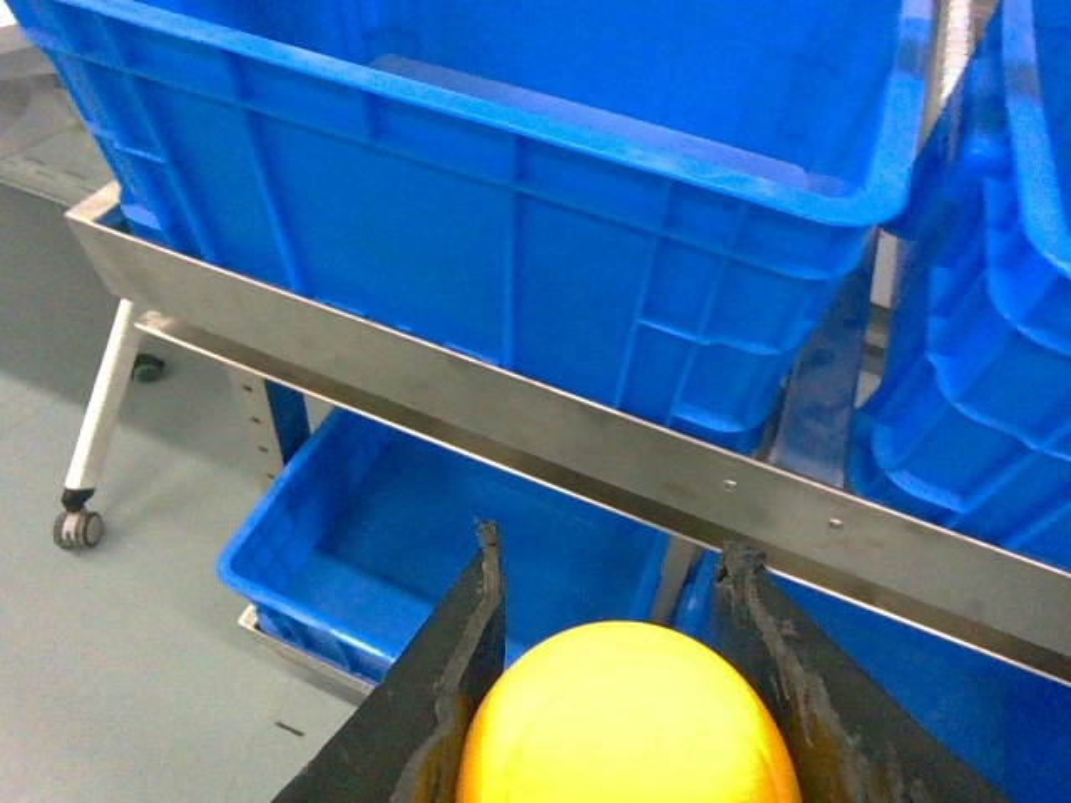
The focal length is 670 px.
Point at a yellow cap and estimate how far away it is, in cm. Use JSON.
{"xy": [620, 711], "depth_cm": 7.0}
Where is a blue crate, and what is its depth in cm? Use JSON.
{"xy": [620, 213], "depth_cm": 26.3}
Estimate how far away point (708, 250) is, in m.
0.259
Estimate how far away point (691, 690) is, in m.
0.073
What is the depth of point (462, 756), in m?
0.072
